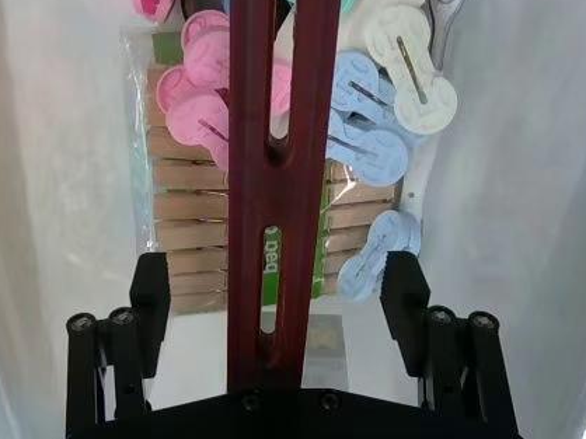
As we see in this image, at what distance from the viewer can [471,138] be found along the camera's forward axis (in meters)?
0.290

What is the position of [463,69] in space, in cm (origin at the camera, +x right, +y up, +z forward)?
(8.1, 7.2, 27.0)

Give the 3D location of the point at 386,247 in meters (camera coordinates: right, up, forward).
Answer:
(0.048, -0.015, 0.296)

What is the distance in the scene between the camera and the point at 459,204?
1.007 feet

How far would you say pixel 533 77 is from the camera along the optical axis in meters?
0.270

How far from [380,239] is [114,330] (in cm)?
17.7

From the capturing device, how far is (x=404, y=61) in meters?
0.240

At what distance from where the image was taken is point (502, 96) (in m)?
0.276

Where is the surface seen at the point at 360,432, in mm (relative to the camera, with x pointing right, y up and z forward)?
(14, -45, 119)

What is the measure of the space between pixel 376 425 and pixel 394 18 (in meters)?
0.173

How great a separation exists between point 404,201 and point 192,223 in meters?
0.110

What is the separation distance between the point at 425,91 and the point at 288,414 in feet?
0.551

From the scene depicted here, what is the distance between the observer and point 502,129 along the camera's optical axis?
28.5 cm

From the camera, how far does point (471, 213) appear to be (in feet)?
1.006

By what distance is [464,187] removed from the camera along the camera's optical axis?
0.304 metres

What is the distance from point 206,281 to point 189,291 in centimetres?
1.1

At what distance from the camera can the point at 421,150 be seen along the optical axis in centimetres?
28.0

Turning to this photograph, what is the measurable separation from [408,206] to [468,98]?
6.1cm
